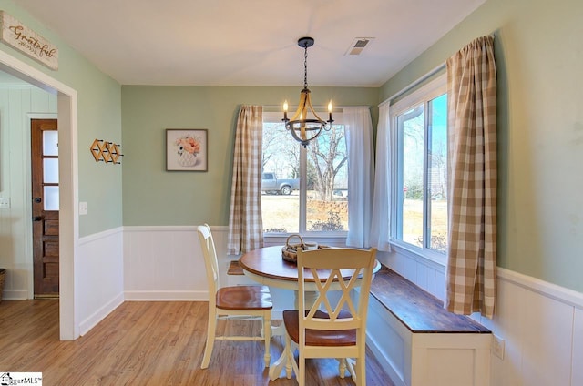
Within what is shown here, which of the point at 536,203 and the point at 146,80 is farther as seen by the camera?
the point at 146,80

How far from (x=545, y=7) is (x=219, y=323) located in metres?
3.37

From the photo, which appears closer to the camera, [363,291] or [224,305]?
[363,291]

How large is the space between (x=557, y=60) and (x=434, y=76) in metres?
1.02

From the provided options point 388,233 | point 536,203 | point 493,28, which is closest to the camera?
point 536,203

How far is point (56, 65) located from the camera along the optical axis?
229 centimetres

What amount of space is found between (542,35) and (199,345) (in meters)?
3.09

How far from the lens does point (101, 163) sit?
9.65 ft

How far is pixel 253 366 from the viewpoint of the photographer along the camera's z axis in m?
2.18

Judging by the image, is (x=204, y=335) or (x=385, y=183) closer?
(x=204, y=335)

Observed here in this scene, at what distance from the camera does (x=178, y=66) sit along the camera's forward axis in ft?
9.34

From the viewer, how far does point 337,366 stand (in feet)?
7.12

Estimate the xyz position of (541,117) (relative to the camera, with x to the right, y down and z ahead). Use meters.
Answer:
(1.26, -0.38, 1.46)

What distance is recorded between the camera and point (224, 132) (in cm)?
337

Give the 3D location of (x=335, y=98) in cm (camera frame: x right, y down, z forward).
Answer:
(52, -110, 339)

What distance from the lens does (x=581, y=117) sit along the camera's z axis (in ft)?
4.20

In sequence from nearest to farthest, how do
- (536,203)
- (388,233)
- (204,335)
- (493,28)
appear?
(536,203), (493,28), (204,335), (388,233)

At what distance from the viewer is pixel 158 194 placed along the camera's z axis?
3381 mm

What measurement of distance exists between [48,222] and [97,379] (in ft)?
7.28

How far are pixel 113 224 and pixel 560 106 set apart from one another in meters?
3.78

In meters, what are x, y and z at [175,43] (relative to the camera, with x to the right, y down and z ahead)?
(-0.96, -1.23, 2.38)

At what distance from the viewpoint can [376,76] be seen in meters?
3.11

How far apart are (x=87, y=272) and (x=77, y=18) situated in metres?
2.12
